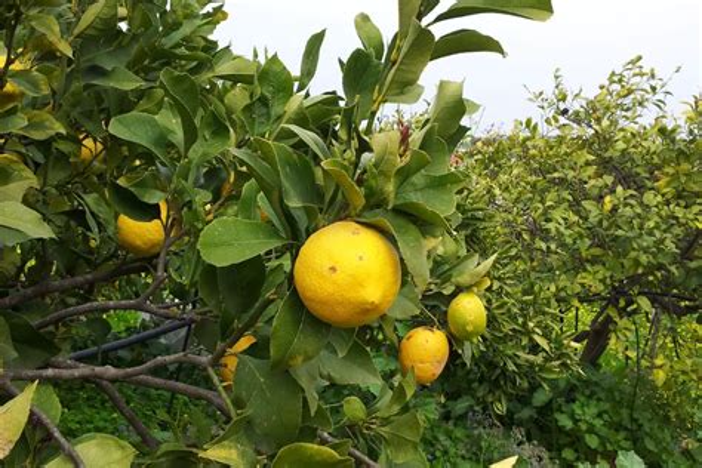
Operator: How far is the tree branch at <104, 308> from me, looking through this camera?
a: 191.7 centimetres
b: 120.3 centimetres
c: 75.6 centimetres
Robot: b
Operator: Taking depth into account, what's the distance between the ripe yellow lemon at <347, 274> and pixel <314, 196>?
a: 8.2 centimetres
b: 4.6 centimetres
Robot: a
Operator: Estimate how far from the lens the green leaf at <236, 240> is.
a: 90.9 centimetres
b: 44.7 centimetres
c: 184.8 centimetres
d: 22.0 centimetres
Robot: a
Operator: Using depth, how far is the small green lemon at <467, 316> from the thin twig at <99, 369>?
a: 26.9 centimetres
b: 55.5 centimetres
Robot: b
Operator: Along the camera's viewing axis, how much farther is the small green lemon at <467, 316> than the ripe yellow lemon at <347, 274>?
a: 100.8 centimetres
b: 61.7 centimetres
Robot: b
